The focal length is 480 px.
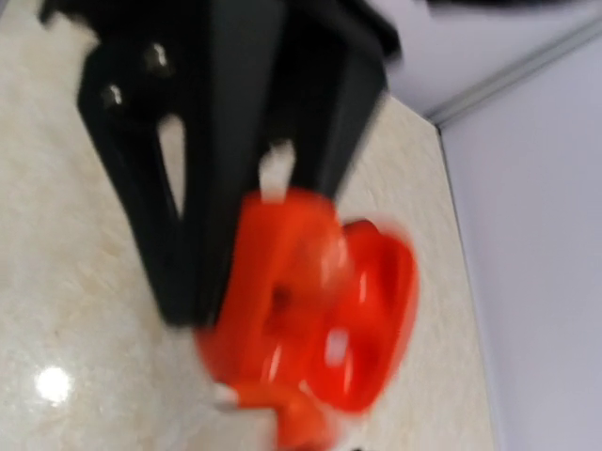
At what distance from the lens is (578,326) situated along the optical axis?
623 mm

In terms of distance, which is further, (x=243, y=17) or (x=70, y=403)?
(x=70, y=403)

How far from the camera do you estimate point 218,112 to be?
0.314 ft

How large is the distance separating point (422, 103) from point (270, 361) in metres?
0.874

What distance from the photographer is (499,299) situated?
72.9cm

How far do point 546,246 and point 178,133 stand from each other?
22.39 inches

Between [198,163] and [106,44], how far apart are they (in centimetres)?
5.2

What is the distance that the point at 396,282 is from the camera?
0.339ft

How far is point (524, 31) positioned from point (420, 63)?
18.4 centimetres

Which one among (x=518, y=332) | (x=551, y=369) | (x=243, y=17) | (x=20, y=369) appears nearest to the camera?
(x=243, y=17)

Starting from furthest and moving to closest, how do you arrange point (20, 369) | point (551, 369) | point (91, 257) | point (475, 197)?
point (475, 197) → point (551, 369) → point (91, 257) → point (20, 369)

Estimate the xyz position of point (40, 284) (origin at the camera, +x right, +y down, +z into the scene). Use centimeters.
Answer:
(-17.9, 4.1, 31.1)

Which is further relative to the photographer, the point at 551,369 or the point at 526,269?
the point at 526,269

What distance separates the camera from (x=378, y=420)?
1.599 ft

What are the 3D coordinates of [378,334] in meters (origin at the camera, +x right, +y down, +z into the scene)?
(0.018, 0.024, 0.104)

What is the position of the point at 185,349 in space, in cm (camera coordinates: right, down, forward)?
(-8.8, 9.8, 37.1)

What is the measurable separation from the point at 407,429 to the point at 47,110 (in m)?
0.487

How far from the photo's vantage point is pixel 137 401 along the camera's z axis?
0.328 meters

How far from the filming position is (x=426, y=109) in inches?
35.80

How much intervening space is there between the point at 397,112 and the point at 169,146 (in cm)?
46.5

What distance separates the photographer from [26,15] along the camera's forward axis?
14.64 inches

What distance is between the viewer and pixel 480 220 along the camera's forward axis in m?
0.793
